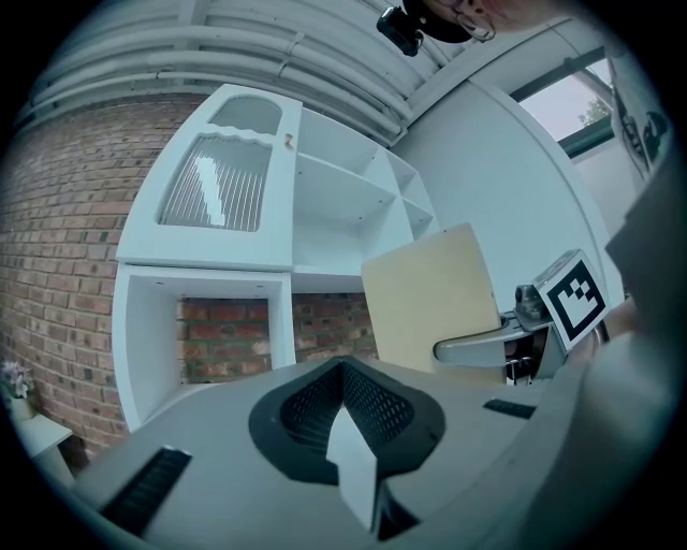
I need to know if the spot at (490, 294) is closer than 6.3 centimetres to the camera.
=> no
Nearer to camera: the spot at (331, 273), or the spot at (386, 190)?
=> the spot at (331, 273)
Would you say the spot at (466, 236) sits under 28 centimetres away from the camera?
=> yes
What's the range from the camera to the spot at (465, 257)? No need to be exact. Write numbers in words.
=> sixteen centimetres
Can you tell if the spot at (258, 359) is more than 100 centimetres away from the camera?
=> no
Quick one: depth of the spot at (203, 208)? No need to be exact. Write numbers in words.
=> twenty-one centimetres
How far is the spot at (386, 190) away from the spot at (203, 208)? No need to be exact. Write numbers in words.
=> fifty-four centimetres
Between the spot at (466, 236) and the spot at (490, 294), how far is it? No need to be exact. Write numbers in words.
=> seven centimetres
